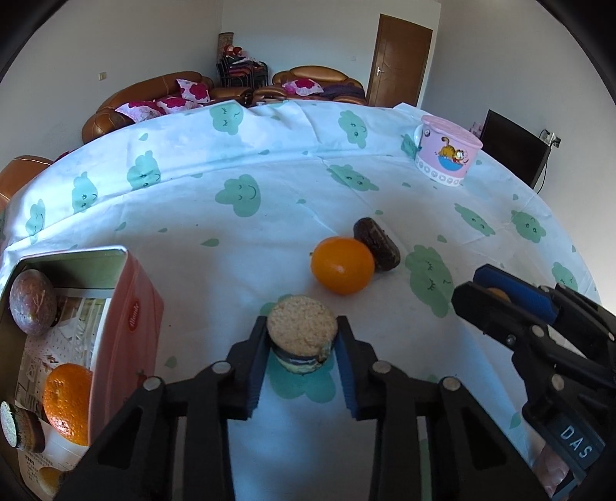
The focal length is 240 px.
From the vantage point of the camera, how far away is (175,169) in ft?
0.758

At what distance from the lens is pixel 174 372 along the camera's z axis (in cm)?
10.7

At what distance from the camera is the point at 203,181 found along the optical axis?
228mm

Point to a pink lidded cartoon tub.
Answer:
(446, 150)

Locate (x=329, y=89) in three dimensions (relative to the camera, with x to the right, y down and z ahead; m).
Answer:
(0.379, -2.370, 2.546)

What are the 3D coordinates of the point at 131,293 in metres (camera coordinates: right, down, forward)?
(-0.085, 0.015, 0.096)

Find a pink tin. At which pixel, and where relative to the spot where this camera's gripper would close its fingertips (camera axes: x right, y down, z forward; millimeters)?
(127, 323), offset (-84, -6, -42)

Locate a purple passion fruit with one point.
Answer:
(33,302)

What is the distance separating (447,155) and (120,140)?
0.436 m

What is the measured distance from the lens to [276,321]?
0.347ft

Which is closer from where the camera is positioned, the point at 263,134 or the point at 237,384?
the point at 237,384

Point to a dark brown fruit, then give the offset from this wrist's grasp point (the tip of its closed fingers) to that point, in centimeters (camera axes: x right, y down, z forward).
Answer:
[377,243], offset (5.0, -4.8, 1.7)

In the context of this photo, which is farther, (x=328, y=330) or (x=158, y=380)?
(x=328, y=330)

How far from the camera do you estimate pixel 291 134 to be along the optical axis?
26.6 cm

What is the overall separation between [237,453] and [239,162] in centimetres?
27.6

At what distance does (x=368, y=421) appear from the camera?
0.099 meters

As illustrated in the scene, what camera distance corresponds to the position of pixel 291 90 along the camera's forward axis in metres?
2.481

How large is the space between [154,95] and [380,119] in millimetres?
2632

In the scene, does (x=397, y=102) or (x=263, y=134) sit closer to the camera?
(x=263, y=134)

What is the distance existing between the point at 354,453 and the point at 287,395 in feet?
0.156

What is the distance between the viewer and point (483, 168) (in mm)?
290
